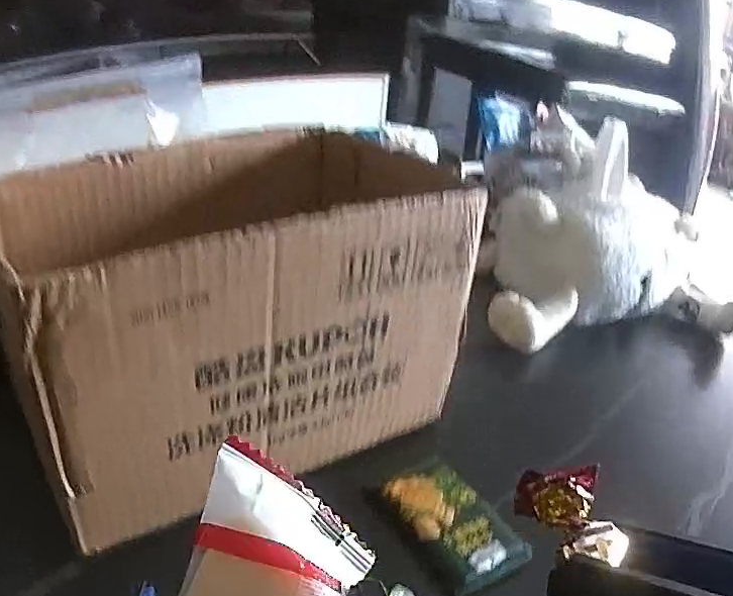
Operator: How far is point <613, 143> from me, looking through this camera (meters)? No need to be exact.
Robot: 0.54 m
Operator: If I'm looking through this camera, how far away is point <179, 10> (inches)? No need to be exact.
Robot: 60 in
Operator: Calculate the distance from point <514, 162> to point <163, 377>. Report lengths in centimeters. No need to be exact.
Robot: 54 cm
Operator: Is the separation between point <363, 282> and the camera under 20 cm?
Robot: no
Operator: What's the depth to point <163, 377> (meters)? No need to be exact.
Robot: 0.24 m
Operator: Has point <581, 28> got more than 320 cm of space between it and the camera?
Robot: no
